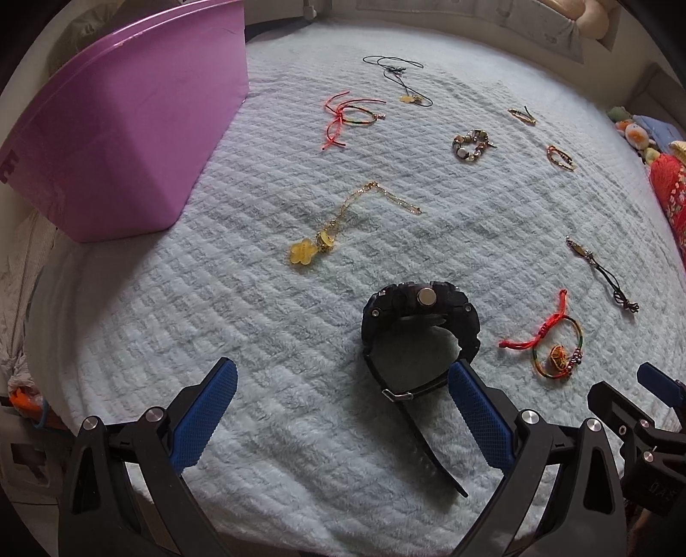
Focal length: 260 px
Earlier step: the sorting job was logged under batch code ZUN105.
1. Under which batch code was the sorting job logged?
The sorting job was logged under batch code ZUN105.
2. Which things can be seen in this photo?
A large tub, a wristwatch, several bracelets and cords, a chain with yellow pendants, some soft toys and gripper jaws are in view.
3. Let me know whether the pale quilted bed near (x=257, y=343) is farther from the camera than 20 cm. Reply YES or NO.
NO
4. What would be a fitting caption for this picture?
Robot gripper above scattered jewelry
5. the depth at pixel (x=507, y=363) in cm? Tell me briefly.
The camera's distance to pixel (x=507, y=363) comes out to 15 cm.
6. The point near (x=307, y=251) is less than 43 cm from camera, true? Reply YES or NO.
YES
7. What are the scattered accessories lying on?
A pale quilted bed cover
